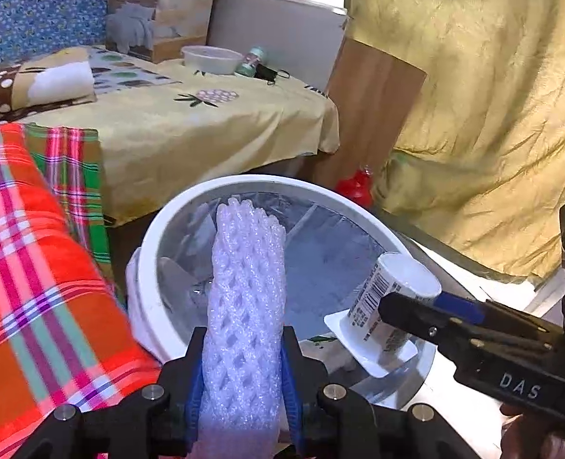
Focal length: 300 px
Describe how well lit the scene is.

The scene is brightly lit, with clear visibility of both the nearby objects and the background.

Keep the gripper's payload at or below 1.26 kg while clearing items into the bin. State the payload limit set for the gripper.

1.26 kg

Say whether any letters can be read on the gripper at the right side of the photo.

Yes, they read DAS.

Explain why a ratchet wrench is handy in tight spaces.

It can turn a fastener with short back-and-forth strokes without being lifted off and repositioned.

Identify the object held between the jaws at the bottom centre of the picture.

It is a white foam mesh sleeve, like the netting used to protect fruit.

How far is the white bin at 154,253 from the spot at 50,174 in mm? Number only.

280

